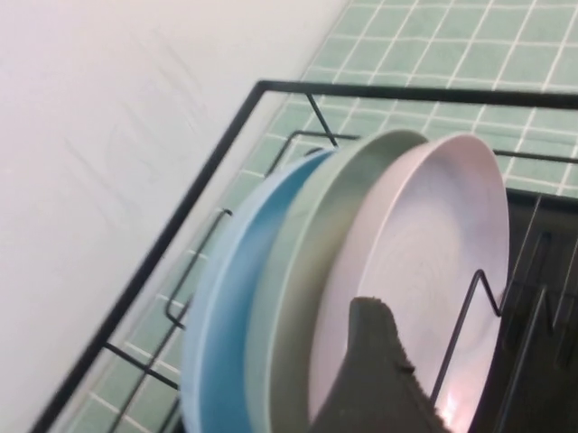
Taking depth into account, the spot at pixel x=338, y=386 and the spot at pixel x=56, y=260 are 40.5 cm apart.
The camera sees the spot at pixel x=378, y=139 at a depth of 24.6 cm.
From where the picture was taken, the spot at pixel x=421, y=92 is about 33.8 cm away.
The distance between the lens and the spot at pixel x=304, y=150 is 54.4 cm.
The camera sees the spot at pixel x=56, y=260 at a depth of 44.1 cm.
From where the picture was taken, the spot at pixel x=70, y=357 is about 47.1 cm away.
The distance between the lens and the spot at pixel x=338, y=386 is 8.3 cm.
